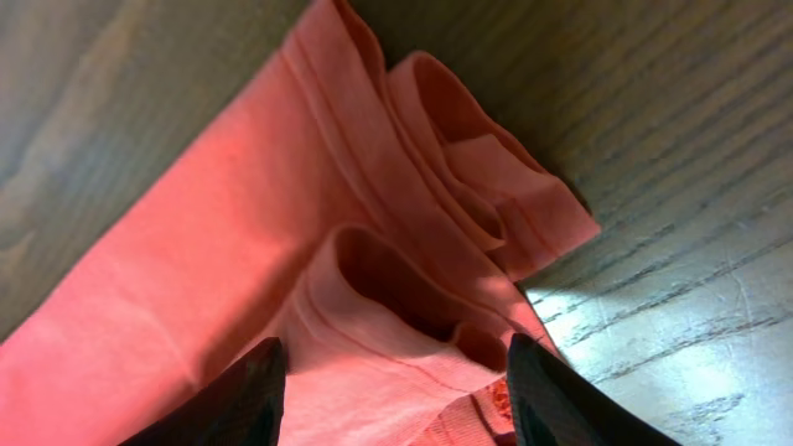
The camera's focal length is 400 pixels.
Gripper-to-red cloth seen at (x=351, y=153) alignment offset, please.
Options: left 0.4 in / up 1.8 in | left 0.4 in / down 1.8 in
left 0.4 in / up 1.8 in
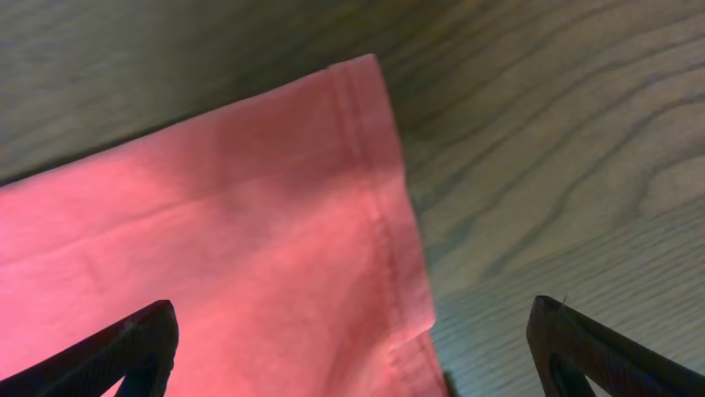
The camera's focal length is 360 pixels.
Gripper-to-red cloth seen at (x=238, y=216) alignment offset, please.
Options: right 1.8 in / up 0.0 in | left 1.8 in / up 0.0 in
left 1.8 in / up 0.0 in
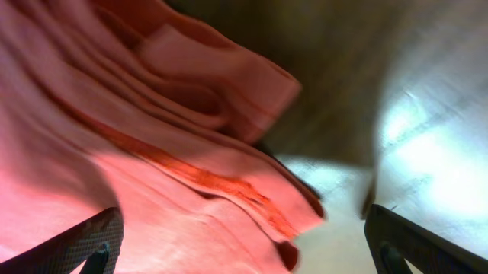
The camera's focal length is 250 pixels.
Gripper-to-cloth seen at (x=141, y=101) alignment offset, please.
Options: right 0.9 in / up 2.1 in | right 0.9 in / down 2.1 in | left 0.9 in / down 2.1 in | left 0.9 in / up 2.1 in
left 0.9 in / up 2.1 in
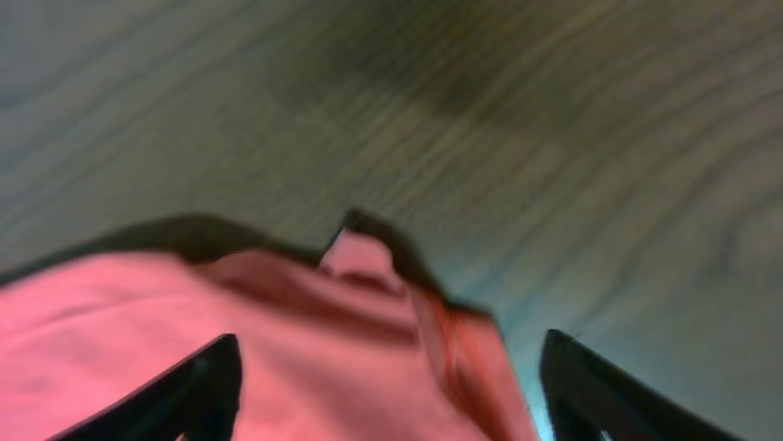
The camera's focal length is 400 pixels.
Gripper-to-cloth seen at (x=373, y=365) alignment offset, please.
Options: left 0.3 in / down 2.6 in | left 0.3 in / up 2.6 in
left 0.3 in / down 2.6 in
